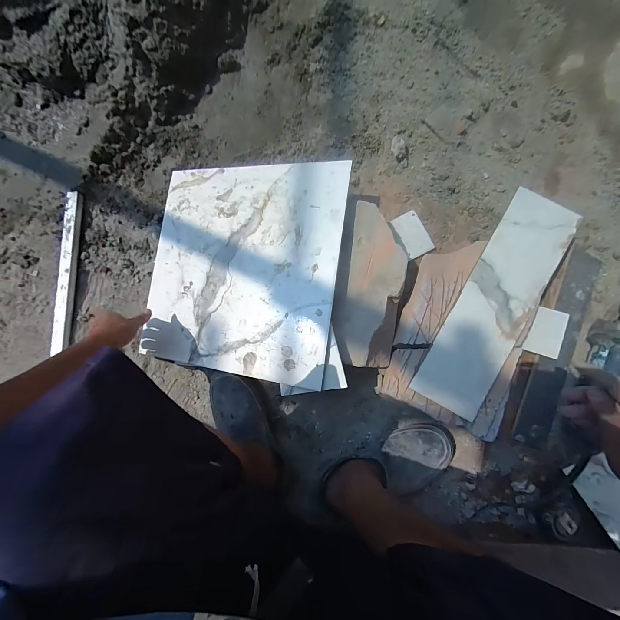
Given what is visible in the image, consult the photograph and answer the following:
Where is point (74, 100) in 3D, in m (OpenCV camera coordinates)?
(-0.545, -0.486, 0.676)

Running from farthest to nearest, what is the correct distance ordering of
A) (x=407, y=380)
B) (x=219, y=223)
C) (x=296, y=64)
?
(x=296, y=64) > (x=219, y=223) > (x=407, y=380)

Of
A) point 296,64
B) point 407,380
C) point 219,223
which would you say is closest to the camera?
point 407,380

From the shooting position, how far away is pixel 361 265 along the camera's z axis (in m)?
0.529

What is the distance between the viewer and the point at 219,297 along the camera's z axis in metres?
0.560

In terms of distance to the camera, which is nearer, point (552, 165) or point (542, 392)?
point (542, 392)

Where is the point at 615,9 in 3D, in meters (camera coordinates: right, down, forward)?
(0.642, -0.633, 0.613)

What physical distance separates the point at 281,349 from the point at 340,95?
0.567 m

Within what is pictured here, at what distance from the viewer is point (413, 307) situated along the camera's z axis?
20.72 inches

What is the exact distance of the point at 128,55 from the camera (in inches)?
22.62

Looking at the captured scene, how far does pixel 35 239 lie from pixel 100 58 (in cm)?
41.2

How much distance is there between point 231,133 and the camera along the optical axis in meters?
0.651

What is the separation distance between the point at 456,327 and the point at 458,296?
0.054 meters

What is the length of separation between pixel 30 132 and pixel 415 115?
0.883 m

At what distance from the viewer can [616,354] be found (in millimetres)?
489

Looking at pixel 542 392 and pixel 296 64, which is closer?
pixel 542 392

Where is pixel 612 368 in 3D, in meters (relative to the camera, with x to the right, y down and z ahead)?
(0.507, 0.098, 0.488)

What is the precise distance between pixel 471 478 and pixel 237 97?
36.61 inches

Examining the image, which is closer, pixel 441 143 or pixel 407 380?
pixel 407 380

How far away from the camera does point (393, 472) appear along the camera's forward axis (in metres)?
0.513

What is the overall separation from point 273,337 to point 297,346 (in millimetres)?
48

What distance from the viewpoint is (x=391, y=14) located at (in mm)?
626

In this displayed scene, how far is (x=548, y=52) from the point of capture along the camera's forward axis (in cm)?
62.2
